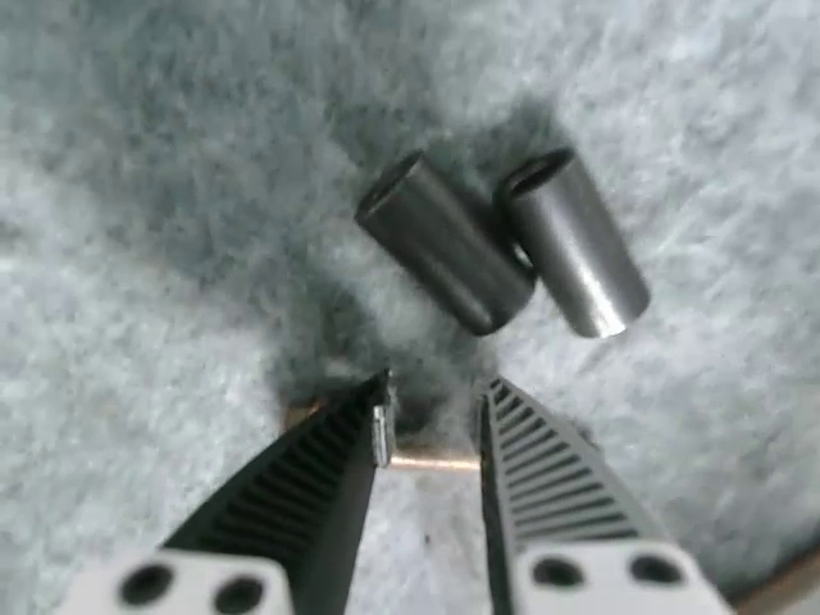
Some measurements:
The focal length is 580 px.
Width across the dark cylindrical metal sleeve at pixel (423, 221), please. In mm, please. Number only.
17
